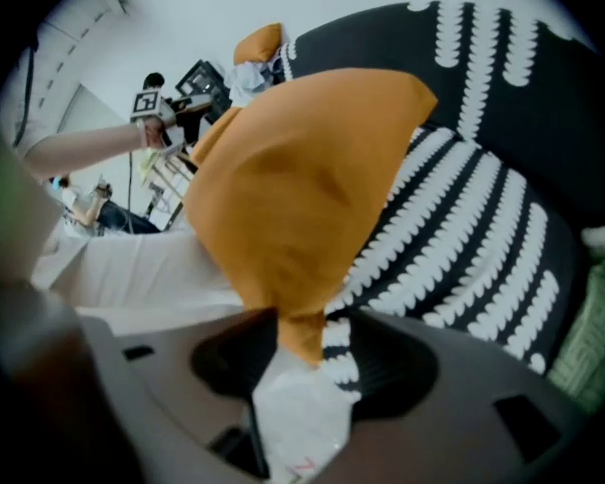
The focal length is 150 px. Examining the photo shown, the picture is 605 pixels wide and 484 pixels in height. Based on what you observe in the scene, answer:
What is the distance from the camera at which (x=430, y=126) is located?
244 millimetres

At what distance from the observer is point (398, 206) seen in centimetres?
21.7

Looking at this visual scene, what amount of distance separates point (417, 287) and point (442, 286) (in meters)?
0.035

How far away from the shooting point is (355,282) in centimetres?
21.3

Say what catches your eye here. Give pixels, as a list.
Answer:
- striped sofa (486, 186)
- cushion (295, 186)
- white tag (299, 414)
- green throw (595, 356)

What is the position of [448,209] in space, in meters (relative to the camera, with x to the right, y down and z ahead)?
(0.226, -0.049, 0.173)

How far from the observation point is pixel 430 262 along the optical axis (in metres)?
0.168

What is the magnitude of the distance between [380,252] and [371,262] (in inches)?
0.80

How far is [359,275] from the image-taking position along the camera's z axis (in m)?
0.214

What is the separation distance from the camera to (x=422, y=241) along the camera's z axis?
0.599 feet

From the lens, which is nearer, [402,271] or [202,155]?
[402,271]

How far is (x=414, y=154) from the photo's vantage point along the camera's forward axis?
0.788ft

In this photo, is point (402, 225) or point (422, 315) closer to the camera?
point (422, 315)

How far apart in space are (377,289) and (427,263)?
3.15 inches

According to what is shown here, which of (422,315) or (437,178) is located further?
(437,178)

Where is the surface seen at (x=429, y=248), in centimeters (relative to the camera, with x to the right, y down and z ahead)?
(17.9, 1.1, 17.4)

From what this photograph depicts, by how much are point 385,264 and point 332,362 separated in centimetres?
17.9

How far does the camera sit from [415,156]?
0.237 metres
